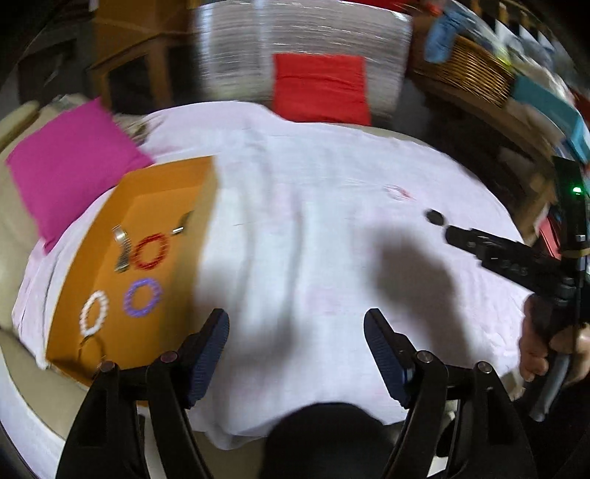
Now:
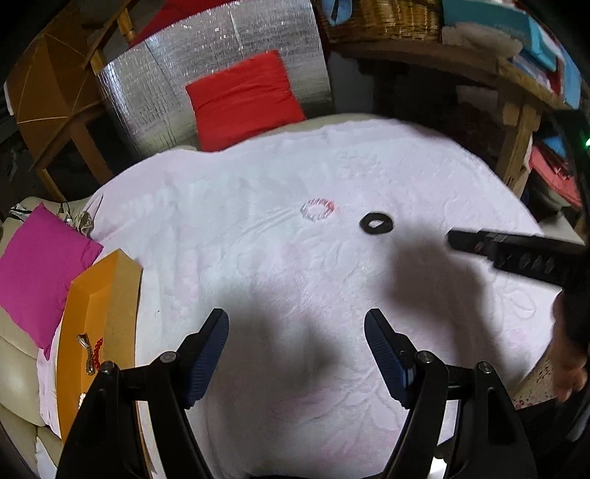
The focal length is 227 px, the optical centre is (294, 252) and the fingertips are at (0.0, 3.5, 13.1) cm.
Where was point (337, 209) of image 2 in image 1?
[411, 198]
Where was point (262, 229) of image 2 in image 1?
[354, 190]
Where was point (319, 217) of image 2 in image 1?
[398, 198]
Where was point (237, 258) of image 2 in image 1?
[335, 202]
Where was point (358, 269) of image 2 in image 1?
[426, 240]
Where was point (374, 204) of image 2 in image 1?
[433, 204]
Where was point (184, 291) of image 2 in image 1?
[276, 212]
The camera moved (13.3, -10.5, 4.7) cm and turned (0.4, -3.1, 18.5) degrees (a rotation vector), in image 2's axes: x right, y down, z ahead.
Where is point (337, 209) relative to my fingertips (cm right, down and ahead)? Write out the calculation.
In image 1: (411, 198)
Lens distortion: too large to triangulate
Depth by eye ≈ 32.4 cm
Right of the camera ≈ 6.3 cm
Down from the camera ≈ -6.4 cm
From the fingertips = (right, down, depth) - fingertips = (6.3, -6.4, 32.4) - (0.0, 3.5, 13.1) = (6.3, -9.9, 19.3) cm
Would the fingertips close on that exact spot? no
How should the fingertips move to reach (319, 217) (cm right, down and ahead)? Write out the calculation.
In image 1: (398, 198)
Lens distortion: too large to triangulate
Depth by eye ≈ 31.8 cm
Right of the camera = (x - centre x) · depth / focal length = (319 - 294) · 31.8 / 227 = 3.5 cm
Down from the camera = (y - centre y) · depth / focal length = (217 - 252) · 31.8 / 227 = -4.9 cm
From the fingertips = (right, down, depth) - fingertips = (3.5, -4.9, 31.8) - (0.0, 3.5, 13.1) = (3.5, -8.4, 18.7) cm
Would the fingertips close on that exact spot? no
